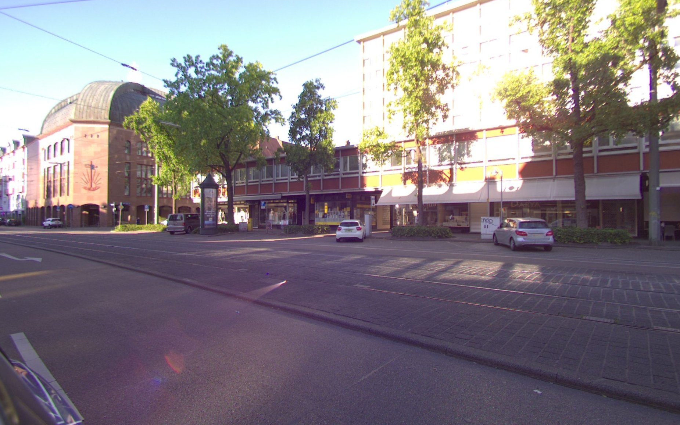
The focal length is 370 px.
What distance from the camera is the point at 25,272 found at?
385 inches

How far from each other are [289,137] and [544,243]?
22.4 metres

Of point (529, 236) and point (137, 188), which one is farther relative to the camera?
point (137, 188)

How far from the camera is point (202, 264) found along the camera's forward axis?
35.7 feet

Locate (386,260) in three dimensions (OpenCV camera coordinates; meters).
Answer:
(1.52, 1.51, 11.94)

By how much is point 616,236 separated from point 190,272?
65.9 feet

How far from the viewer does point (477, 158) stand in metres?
33.4

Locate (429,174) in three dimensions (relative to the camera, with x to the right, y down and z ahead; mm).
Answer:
(7297, -3000, 29961)

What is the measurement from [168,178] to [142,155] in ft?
81.5

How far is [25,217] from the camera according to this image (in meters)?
73.9

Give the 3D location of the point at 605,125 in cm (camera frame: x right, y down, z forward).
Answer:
(1373, -438, 1907)

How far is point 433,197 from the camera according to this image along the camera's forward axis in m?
29.0

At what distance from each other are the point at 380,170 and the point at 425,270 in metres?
23.8

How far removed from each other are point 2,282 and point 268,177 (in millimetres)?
38207

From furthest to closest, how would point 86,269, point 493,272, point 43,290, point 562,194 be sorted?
point 562,194 > point 86,269 > point 493,272 > point 43,290

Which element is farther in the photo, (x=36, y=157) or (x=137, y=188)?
(x=36, y=157)

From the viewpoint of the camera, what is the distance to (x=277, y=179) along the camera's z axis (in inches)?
1581

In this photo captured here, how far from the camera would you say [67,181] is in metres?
58.5

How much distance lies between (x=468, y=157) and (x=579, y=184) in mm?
9097

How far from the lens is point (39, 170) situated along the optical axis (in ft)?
222

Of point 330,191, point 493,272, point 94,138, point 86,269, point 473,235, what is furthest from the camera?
point 94,138

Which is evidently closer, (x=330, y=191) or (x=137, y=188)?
(x=330, y=191)

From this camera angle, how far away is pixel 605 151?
1091 inches
